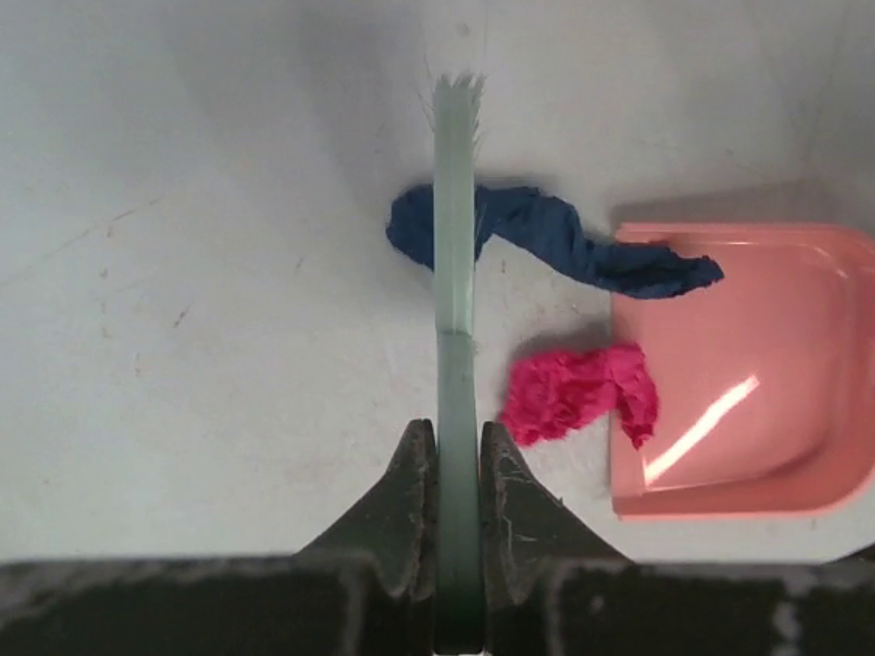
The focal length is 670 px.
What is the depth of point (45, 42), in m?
0.276
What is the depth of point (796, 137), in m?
0.308
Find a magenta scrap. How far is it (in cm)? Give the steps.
Location: (575, 392)
Edges: (505, 394), (658, 394)
Size in pixels = 658 - 505 = 153 px
Actual size ~ 7.1 cm
Depth = focal length * actual size / size in pixels = 670 * 7.1 / 153 = 31.1 cm
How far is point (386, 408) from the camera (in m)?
0.322
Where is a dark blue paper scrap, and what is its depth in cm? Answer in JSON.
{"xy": [560, 235], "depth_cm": 30.2}
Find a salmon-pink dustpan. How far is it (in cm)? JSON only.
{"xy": [760, 367], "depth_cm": 33.2}
